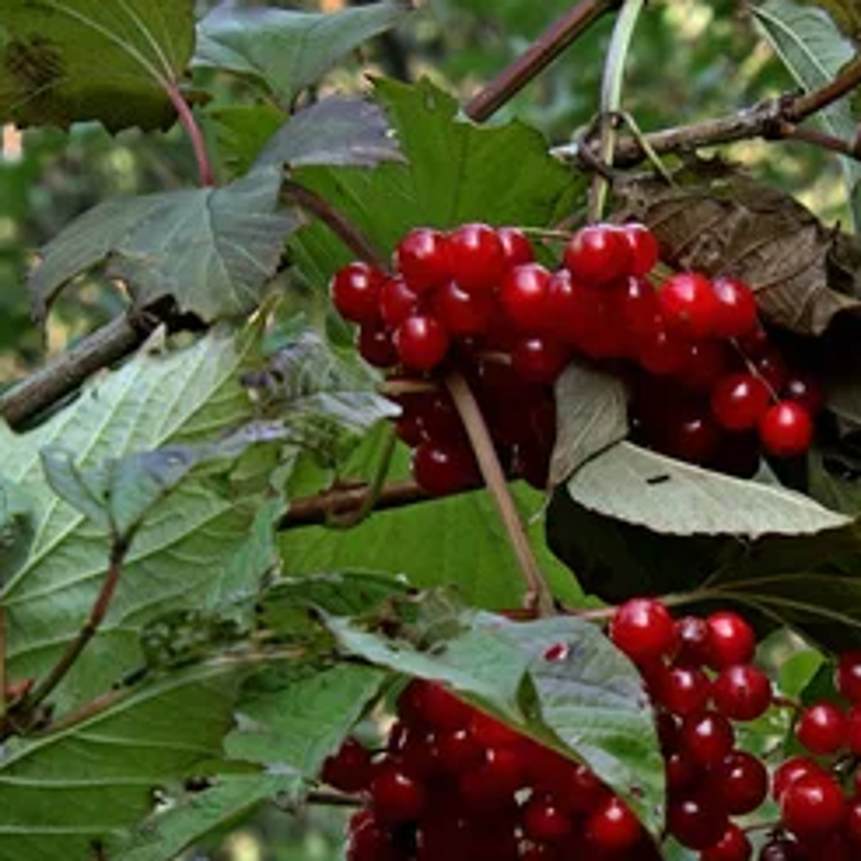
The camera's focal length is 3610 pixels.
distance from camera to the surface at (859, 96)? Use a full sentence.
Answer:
The surface at (859, 96) has a depth from the camera of 0.629 m.
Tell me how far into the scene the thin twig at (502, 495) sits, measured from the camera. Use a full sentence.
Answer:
The thin twig at (502, 495) sits 0.564 m from the camera.
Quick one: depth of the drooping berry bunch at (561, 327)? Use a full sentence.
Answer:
The drooping berry bunch at (561, 327) appears at a camera distance of 0.573 m.
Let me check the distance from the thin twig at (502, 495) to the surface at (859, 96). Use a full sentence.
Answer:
The surface at (859, 96) lies at a distance from the thin twig at (502, 495) of about 0.112 m.
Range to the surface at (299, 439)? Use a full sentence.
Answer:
From the viewpoint of this photo, the surface at (299, 439) is 0.547 m away.
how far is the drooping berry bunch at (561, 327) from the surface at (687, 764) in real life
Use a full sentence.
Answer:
The surface at (687, 764) and the drooping berry bunch at (561, 327) sit about 0.072 m from each other.
